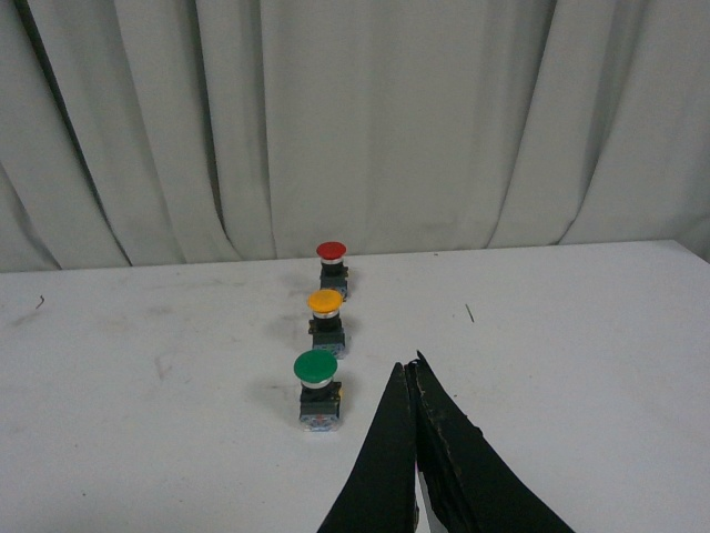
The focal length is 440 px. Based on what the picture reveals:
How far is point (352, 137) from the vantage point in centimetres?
57.1

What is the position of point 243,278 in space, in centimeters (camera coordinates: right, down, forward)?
(-16.4, 0.9, 64.7)

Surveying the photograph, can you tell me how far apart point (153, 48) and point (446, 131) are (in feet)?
1.185

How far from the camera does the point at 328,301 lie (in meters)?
0.466

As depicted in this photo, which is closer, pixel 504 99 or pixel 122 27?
pixel 122 27

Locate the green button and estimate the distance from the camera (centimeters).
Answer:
(316, 390), 38.4 centimeters

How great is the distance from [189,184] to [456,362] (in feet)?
1.349

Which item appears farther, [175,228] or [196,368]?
[175,228]

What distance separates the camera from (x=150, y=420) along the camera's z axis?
432mm

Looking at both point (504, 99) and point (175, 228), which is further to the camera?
point (175, 228)

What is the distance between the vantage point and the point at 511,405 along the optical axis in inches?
17.09

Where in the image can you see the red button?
(331,268)

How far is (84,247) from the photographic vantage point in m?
0.656

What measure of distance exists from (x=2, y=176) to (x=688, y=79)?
0.901m

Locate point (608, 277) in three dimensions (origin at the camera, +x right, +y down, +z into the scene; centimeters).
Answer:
(35.8, 0.7, 62.2)

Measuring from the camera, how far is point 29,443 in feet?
1.353

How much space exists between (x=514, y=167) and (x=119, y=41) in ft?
1.683

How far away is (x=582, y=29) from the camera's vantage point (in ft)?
1.666

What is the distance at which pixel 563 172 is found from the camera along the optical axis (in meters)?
0.610
